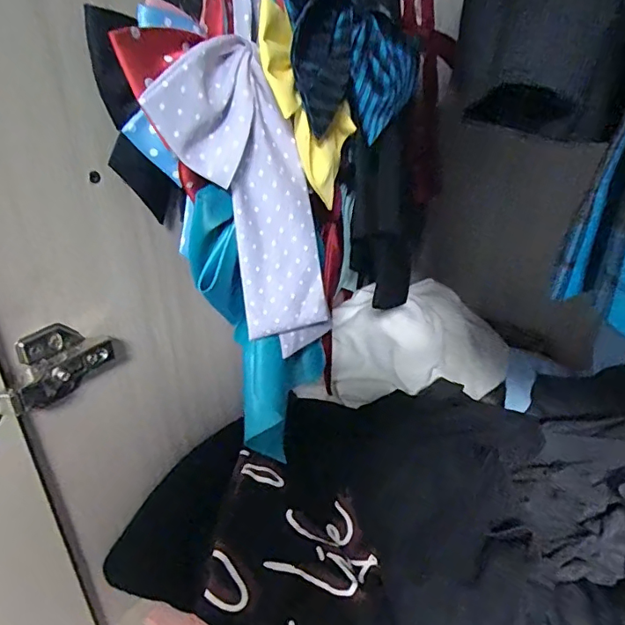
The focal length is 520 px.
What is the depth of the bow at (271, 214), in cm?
33.2
